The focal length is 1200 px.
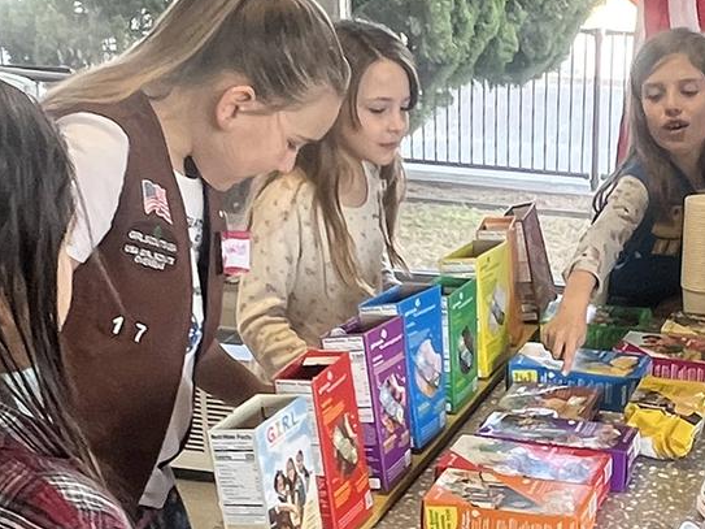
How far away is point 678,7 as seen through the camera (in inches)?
99.7

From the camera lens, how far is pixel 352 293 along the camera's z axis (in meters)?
2.02

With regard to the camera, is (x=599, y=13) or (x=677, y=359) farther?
(x=599, y=13)

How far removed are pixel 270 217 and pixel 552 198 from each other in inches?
61.4

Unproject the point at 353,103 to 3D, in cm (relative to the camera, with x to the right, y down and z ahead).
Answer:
(0, -27, 206)

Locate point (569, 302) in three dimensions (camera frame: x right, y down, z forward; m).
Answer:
(0.31, 0.05, 1.74)

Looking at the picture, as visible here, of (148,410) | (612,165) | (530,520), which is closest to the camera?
(530,520)

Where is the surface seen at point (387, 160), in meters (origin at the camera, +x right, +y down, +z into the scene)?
(0.06, -0.18, 2.11)

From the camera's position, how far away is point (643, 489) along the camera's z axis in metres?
1.36

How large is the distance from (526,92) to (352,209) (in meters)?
1.37

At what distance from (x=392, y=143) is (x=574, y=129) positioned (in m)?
1.37

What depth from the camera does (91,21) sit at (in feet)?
11.7

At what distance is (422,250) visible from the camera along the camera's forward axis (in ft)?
11.3

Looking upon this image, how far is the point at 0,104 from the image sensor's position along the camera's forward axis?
740 millimetres

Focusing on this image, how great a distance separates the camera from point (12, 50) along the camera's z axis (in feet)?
12.2

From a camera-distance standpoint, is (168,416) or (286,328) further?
(286,328)

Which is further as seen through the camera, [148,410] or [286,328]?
[286,328]

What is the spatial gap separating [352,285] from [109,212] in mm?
662

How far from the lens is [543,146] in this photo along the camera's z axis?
3398mm

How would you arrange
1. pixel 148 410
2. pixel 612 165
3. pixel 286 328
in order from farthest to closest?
pixel 612 165, pixel 286 328, pixel 148 410

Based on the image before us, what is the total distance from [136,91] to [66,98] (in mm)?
90

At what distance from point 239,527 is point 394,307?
0.36 metres

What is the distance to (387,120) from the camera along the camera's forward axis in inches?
81.6
